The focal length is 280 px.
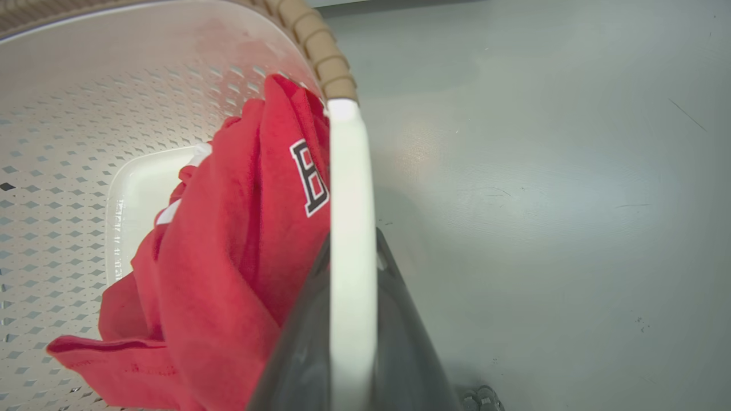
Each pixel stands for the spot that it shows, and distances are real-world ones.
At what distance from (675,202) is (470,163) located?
240mm

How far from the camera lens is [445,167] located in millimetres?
351

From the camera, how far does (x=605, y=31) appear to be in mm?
342

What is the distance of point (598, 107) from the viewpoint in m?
0.344

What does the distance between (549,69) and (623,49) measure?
0.090m

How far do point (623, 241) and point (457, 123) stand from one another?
239 millimetres

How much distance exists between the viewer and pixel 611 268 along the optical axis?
319mm

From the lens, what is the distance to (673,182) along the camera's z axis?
12.42 inches

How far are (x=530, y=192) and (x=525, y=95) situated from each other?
4.85 inches

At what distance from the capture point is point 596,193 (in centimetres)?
32.8

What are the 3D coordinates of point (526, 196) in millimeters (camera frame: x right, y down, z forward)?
(195, -37, 337)

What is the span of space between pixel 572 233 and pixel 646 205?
88 millimetres

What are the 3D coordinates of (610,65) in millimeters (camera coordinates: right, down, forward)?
(311, -204, 341)

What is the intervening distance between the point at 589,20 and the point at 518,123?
0.173 m

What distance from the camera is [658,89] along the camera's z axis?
325 millimetres

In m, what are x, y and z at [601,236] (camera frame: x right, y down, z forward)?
(0.278, 0.012, 0.324)

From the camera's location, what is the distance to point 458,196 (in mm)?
348

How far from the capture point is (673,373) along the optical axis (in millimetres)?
302
